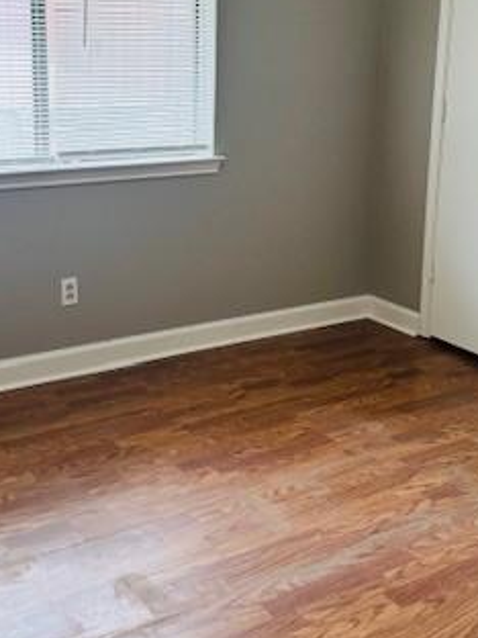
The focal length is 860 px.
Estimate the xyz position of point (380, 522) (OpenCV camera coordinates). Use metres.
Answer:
(0.42, 0.59, 2.68)

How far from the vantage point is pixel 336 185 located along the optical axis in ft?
13.8

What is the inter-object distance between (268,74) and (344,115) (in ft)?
1.66

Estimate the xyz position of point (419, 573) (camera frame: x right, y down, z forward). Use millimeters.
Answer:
(483, 672, 2447)

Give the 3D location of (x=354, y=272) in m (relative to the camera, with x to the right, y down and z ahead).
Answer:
(0.59, -0.24, 4.44)

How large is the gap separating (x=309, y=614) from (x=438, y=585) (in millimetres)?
373

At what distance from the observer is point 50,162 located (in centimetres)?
340

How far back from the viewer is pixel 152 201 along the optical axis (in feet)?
12.1

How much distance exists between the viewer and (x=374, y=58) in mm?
4147

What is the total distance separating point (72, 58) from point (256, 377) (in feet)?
5.00

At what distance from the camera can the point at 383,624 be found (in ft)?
7.37

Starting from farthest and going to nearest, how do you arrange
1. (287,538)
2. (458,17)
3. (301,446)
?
(458,17) → (301,446) → (287,538)

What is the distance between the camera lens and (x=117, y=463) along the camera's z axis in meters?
2.98

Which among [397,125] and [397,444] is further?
[397,125]

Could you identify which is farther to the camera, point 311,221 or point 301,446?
point 311,221

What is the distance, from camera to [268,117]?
3888 millimetres

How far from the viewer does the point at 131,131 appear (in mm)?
3563

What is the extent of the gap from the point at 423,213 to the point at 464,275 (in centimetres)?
37

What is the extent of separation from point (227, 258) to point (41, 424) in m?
1.19

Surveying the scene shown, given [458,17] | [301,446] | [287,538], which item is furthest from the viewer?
[458,17]

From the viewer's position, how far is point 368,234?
442 centimetres

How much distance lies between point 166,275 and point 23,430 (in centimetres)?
98

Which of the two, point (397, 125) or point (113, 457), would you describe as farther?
point (397, 125)
